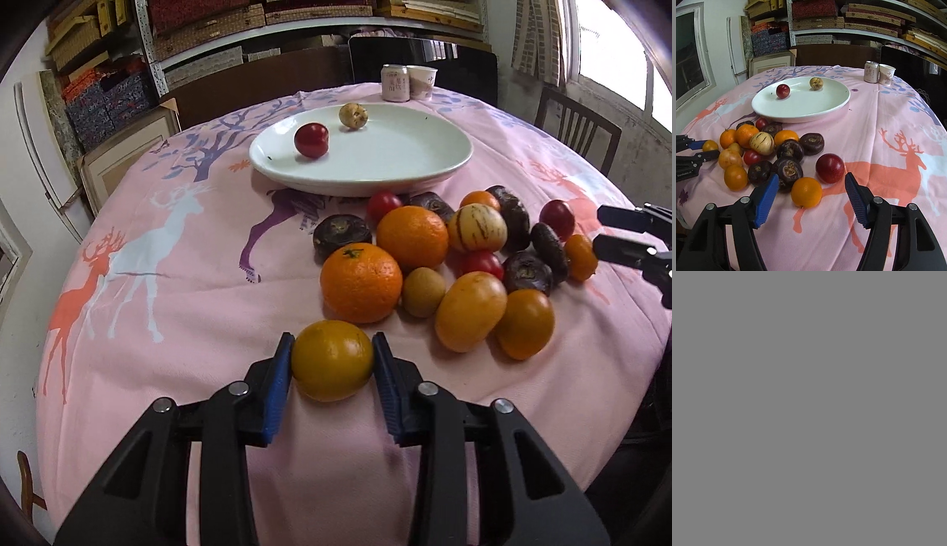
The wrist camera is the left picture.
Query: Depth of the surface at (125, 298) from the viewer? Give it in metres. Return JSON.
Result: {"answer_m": 0.174}
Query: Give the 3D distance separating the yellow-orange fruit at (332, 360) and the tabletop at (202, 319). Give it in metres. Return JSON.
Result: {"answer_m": 0.105}
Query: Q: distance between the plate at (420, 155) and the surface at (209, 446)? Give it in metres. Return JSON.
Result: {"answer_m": 0.315}
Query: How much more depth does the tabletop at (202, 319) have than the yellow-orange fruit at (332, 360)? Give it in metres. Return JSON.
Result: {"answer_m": 0.058}
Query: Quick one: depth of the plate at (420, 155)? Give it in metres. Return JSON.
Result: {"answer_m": 0.267}
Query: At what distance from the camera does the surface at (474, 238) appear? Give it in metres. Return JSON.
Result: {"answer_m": 0.140}
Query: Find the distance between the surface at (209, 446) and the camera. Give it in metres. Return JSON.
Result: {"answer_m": 0.049}
